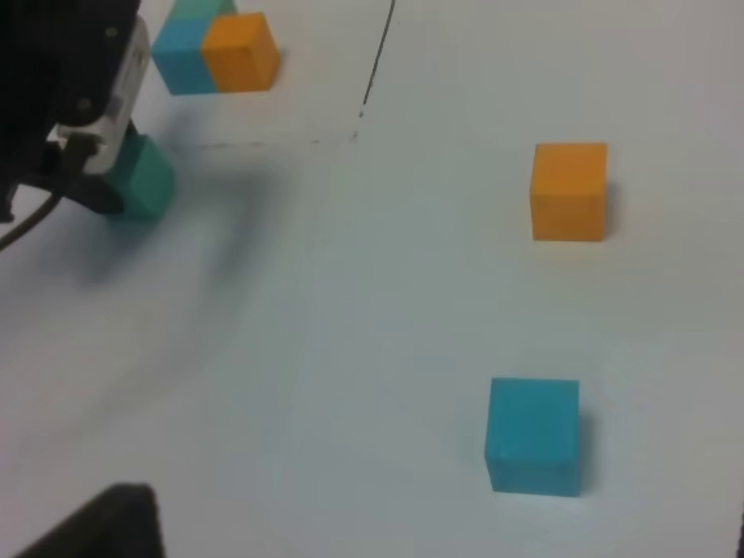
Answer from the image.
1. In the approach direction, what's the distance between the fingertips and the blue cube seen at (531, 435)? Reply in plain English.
About 20.7 cm, forward only.
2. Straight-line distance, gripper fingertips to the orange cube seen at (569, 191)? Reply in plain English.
Close to 33.9 cm.
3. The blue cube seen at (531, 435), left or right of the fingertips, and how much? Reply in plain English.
Around 5.0 cm right.
